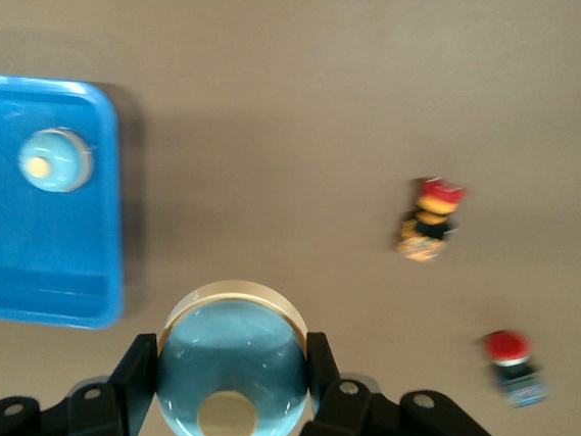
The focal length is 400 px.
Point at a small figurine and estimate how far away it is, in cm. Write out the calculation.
Pixel: (425, 230)
Opposite edges: (413, 259), (448, 184)
Size in pixels = sqrt((448 - 413)**2 + (259 - 184)**2) = 83 px
True size ~ 8.0 cm
Distance = focal length * true size / size in pixels = 400 * 8.0 / 83 = 38.6 cm
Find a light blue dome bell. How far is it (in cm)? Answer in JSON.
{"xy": [232, 361], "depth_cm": 13.4}
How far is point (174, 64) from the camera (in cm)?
37.7
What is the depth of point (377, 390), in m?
0.467
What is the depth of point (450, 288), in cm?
42.4
